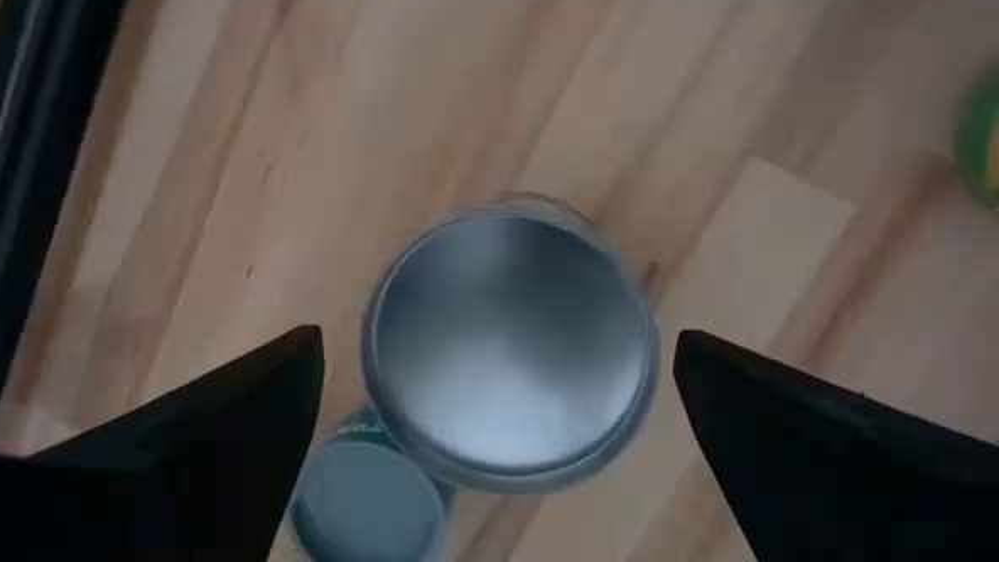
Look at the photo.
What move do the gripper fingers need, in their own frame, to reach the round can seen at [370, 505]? Reaching the round can seen at [370, 505] means the fingers travel 4.6 cm left, 10.4 cm down and 7.0 cm forward.
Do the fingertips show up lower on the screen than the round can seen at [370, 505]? No.
